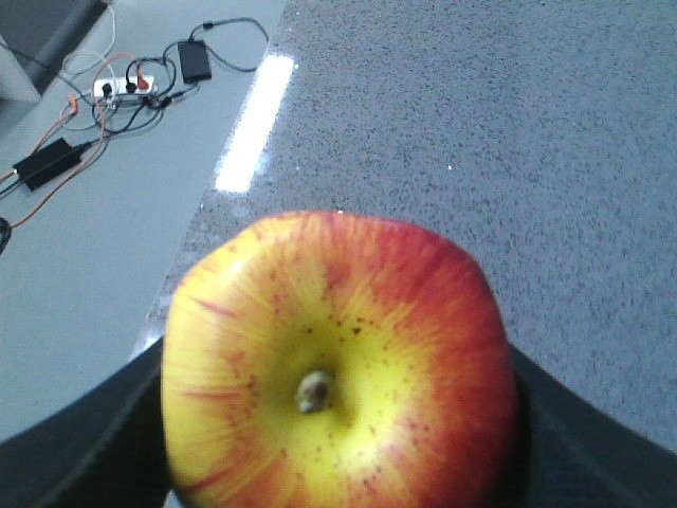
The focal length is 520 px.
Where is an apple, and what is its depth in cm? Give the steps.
Location: (336, 369)
Opposite edges: (163, 359), (509, 359)
Span in the image = 509 − 163 = 346 px
True span ≈ 5.9 cm
Distance from the camera = focal length × true span / span in the image = 520 × 5.9 / 346 = 8.9 cm
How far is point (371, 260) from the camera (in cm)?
9.2
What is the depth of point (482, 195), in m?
0.457
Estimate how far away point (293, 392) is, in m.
0.089
